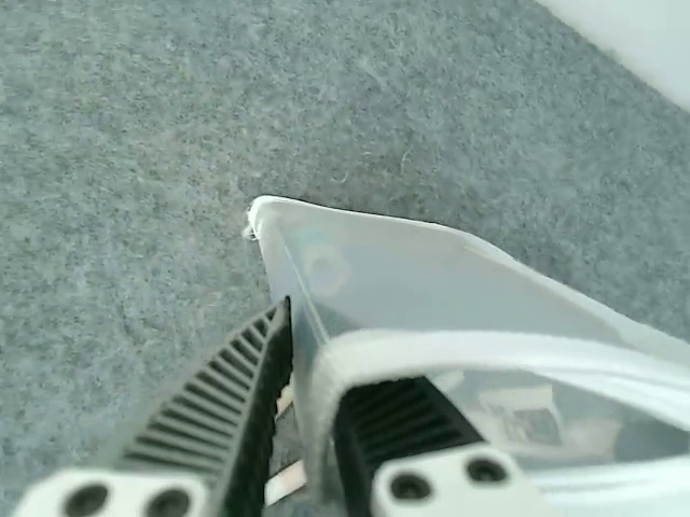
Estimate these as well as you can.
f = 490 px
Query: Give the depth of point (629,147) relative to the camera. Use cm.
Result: 35.8 cm from the camera.
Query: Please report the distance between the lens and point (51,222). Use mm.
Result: Estimated at 241 mm.
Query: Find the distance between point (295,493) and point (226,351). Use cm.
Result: 17.9 cm or so.
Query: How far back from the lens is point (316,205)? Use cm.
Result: 28.2 cm or so.
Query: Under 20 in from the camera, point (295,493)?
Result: Yes.
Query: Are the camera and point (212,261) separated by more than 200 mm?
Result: Yes.
